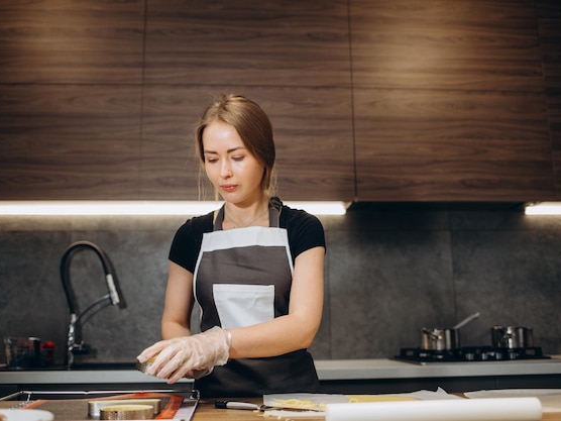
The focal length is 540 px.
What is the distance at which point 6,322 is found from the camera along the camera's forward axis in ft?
7.99

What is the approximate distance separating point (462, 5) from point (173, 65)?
4.56ft

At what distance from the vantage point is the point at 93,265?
8.26ft

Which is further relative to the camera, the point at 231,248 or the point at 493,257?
the point at 493,257

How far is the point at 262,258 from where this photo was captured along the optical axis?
1.55 metres

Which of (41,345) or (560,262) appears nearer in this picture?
(41,345)

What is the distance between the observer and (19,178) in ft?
7.38

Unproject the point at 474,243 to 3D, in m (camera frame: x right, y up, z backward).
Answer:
(0.96, -0.16, -2.67)

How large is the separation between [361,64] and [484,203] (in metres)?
0.84

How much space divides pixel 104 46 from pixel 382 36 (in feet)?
4.13

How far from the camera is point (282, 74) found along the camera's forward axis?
7.92ft

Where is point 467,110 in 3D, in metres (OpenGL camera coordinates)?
(0.85, 0.45, -2.45)

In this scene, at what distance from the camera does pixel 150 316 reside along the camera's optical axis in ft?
8.16

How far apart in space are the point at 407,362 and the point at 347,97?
1.16 m

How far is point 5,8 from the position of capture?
7.88 feet

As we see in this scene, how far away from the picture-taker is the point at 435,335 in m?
2.28

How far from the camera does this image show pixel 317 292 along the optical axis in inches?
53.7

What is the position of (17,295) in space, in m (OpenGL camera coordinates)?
(-1.20, -0.39, -2.46)

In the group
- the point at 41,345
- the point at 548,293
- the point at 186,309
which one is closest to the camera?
the point at 186,309

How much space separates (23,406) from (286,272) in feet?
2.47

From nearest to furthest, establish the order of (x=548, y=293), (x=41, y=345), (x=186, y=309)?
(x=186, y=309)
(x=41, y=345)
(x=548, y=293)

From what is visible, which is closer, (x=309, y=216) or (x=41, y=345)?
(x=309, y=216)

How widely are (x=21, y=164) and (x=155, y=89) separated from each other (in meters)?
0.65
